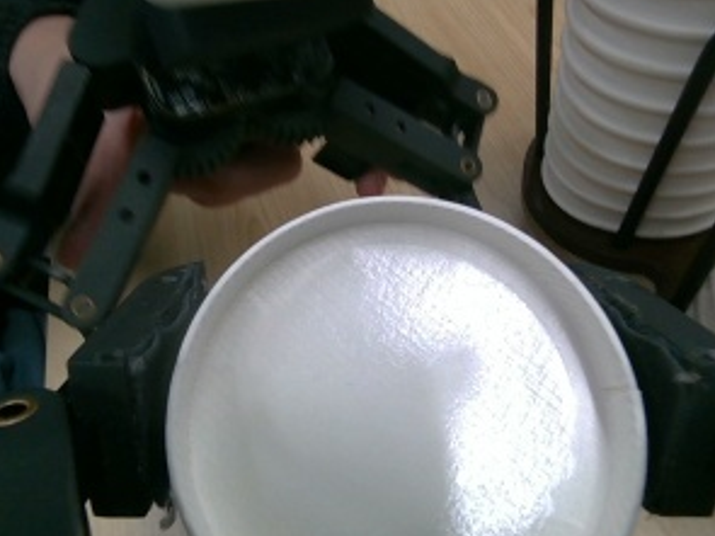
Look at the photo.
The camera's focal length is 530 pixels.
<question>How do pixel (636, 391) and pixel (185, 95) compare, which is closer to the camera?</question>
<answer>pixel (636, 391)</answer>
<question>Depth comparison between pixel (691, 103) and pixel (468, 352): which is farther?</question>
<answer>pixel (691, 103)</answer>
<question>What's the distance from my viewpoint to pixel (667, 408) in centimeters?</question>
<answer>7.2</answer>
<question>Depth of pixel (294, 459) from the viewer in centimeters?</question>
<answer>7.4</answer>
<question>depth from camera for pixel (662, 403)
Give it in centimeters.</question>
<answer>7.3</answer>
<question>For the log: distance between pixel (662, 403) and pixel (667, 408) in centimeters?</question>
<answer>0.1</answer>
